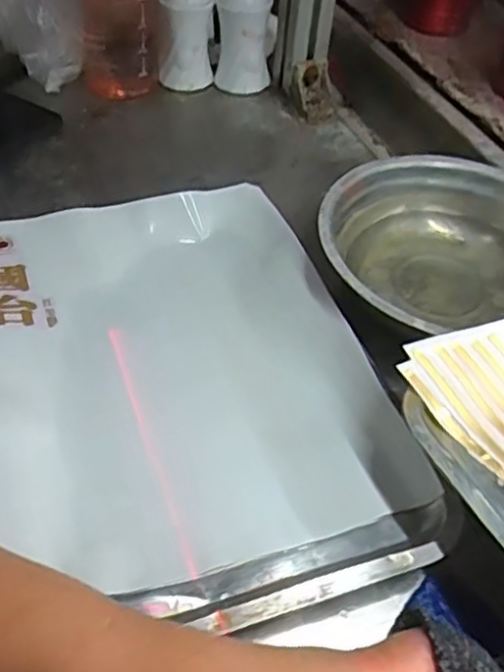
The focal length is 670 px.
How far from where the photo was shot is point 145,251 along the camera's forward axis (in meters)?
0.523

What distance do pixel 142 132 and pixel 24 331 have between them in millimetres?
250

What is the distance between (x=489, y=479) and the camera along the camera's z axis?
385mm

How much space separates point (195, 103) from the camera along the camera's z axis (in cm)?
70.3

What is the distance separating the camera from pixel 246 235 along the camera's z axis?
53.1 cm

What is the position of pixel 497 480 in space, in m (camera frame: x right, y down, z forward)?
(0.137, 0.081, 0.383)

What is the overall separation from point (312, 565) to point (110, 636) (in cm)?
19.1

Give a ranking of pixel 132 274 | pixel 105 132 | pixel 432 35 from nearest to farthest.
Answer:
pixel 132 274, pixel 105 132, pixel 432 35

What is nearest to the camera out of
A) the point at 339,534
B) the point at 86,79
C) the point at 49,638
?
the point at 49,638

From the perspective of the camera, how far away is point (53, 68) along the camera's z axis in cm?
68.2

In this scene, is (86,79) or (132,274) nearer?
(132,274)

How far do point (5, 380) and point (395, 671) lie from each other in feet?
1.006

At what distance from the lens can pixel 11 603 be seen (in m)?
0.218

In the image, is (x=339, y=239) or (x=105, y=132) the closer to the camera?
(x=339, y=239)

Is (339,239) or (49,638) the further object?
(339,239)

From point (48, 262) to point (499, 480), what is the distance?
0.351 meters

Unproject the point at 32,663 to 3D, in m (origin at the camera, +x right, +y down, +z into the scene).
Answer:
(-0.068, 0.102, 0.201)

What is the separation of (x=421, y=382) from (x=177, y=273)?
8.02 inches

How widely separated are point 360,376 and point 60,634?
0.974 ft

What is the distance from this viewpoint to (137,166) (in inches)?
23.64

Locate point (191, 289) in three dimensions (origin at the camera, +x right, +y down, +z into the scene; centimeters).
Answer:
(-4.5, -3.4, 49.5)

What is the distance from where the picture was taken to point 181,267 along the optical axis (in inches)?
20.21

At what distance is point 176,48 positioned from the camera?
27.24 inches
